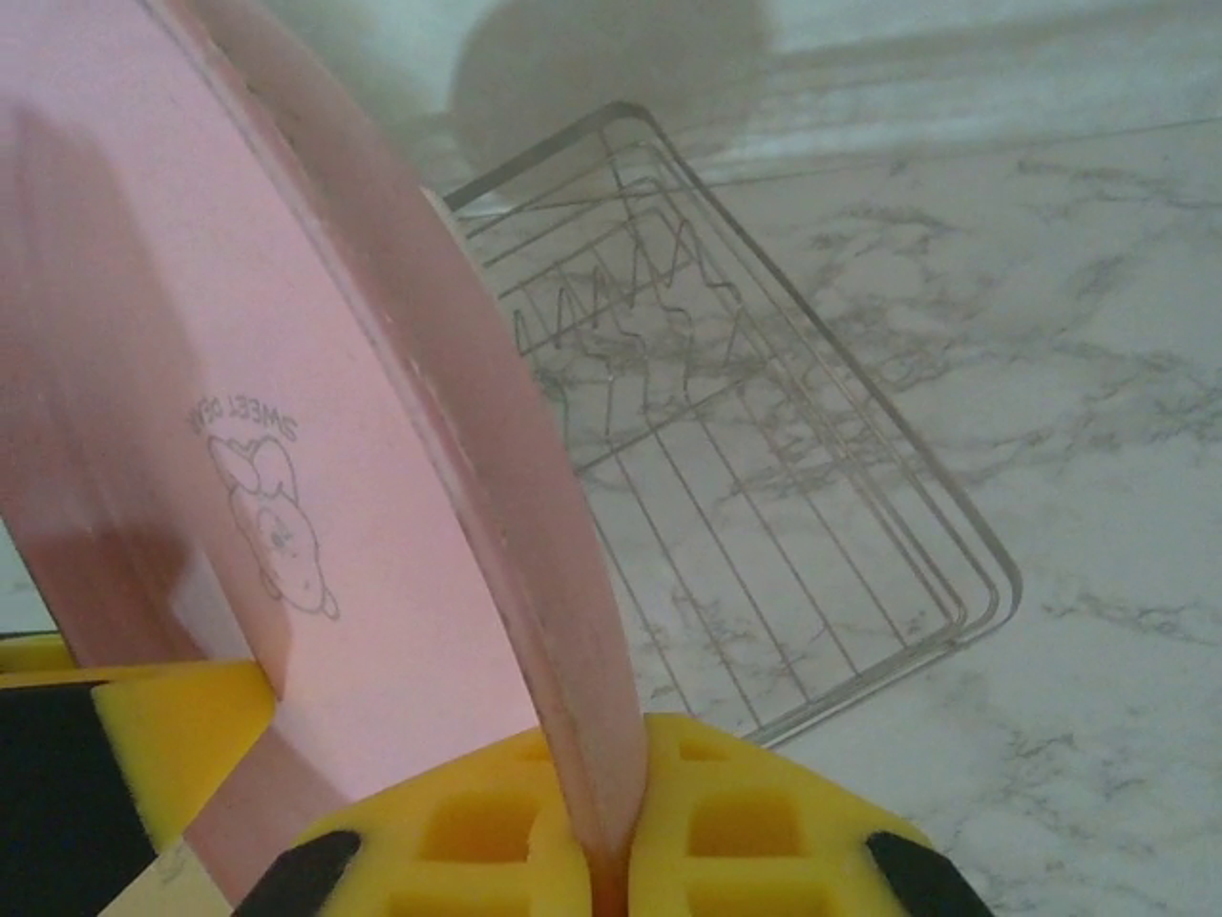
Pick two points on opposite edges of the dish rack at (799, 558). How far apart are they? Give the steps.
Actual size ≈ 43.8 cm
Opposite edges: (551, 138), (864, 697)
Size in the image = sqrt((864 - 551)^2 + (697 - 138)^2) = 641 px
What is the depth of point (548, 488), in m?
0.065
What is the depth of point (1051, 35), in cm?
46.5
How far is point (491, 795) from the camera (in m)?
0.071
